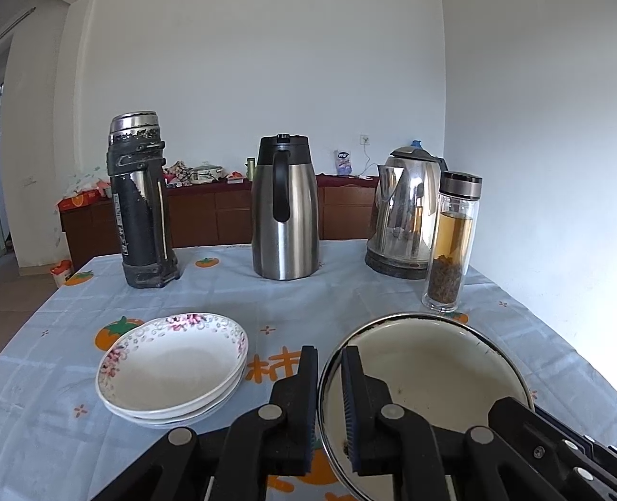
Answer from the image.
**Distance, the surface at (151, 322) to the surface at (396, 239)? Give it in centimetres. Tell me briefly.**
About 44.1 centimeters, straight-line.

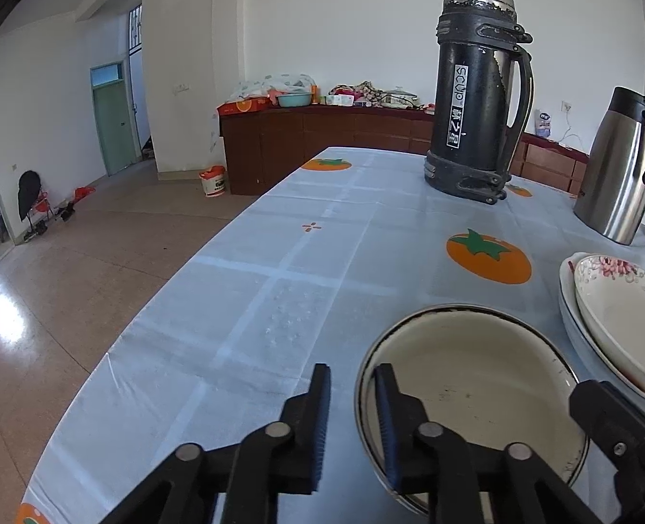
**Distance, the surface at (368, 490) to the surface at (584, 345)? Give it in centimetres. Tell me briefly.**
About 15.3 centimeters, straight-line.

